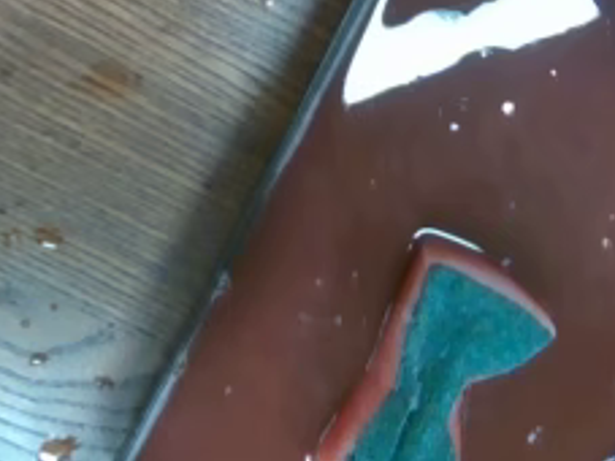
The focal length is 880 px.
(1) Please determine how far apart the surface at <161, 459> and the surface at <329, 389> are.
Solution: About 6.9 cm.
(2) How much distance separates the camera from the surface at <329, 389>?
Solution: About 32.9 cm.
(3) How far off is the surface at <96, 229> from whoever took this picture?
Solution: About 31.3 cm.
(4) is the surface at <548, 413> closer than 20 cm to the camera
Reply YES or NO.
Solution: NO.
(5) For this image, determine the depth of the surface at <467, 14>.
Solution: About 30.2 cm.
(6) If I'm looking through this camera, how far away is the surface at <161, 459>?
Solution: About 32.9 cm.
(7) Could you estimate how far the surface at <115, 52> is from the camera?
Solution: About 30.0 cm.
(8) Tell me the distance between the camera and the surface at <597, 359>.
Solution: About 33.4 cm.
